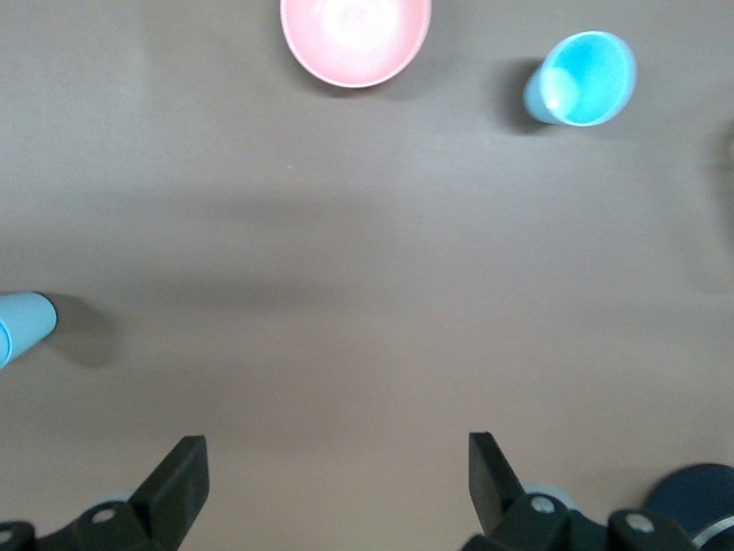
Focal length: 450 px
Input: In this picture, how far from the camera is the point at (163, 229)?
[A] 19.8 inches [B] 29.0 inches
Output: A
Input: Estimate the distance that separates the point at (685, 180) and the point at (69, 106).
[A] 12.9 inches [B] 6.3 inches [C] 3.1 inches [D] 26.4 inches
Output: D
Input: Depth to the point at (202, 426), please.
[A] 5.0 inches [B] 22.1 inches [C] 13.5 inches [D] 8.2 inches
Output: B
